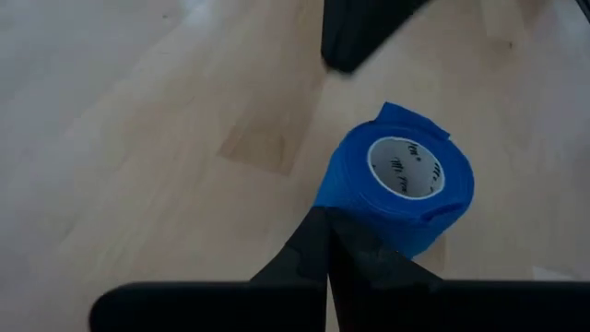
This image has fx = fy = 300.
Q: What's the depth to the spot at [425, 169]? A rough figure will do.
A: approximately 5 inches
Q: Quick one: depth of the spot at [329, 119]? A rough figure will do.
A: approximately 8 inches
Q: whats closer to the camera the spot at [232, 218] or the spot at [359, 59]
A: the spot at [359, 59]
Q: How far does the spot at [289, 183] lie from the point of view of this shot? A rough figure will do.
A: approximately 6 inches
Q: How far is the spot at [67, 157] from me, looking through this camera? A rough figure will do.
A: approximately 6 inches
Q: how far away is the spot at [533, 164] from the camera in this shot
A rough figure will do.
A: approximately 8 inches
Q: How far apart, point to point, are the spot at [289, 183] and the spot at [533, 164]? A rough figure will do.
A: approximately 7 inches
